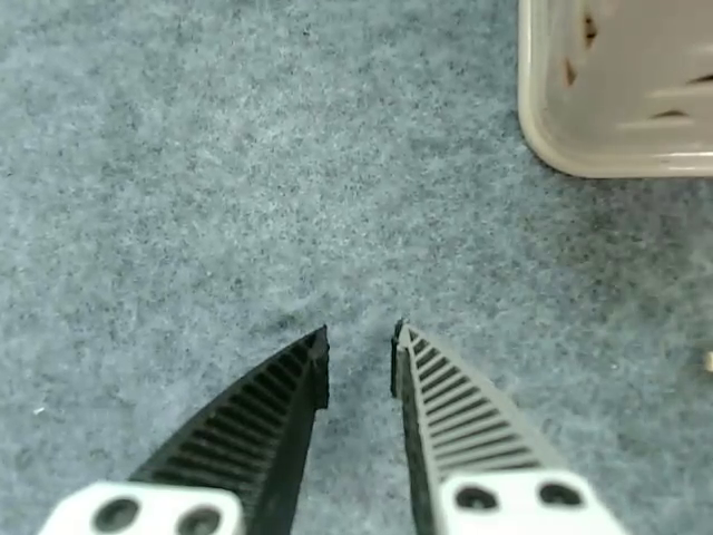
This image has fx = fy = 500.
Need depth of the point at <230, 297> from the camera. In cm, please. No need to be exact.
14 centimeters

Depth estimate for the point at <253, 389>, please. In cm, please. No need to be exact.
10 centimeters

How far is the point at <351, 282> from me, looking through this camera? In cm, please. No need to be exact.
13 centimeters

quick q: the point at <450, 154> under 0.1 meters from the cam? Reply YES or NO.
NO

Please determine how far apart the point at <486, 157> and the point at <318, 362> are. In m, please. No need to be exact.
0.07 meters

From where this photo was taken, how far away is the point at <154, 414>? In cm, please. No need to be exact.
14 centimeters

